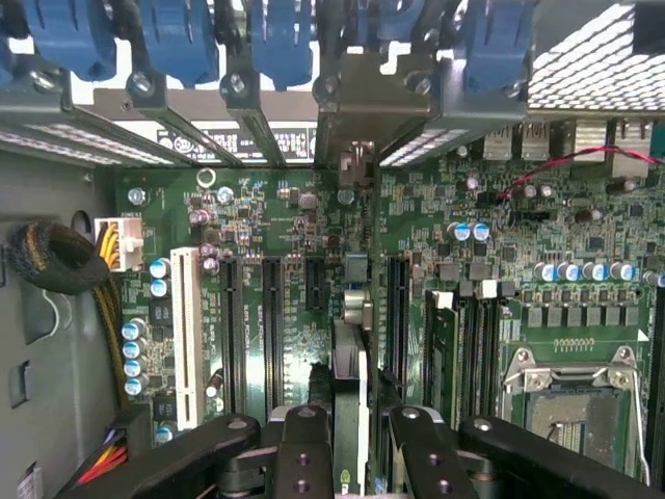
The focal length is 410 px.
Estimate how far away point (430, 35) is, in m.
0.083
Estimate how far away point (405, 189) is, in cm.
20.1
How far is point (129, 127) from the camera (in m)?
0.114
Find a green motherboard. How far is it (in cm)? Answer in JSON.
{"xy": [291, 301], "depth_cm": 20.3}
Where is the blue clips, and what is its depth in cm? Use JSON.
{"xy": [177, 42], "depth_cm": 7.4}
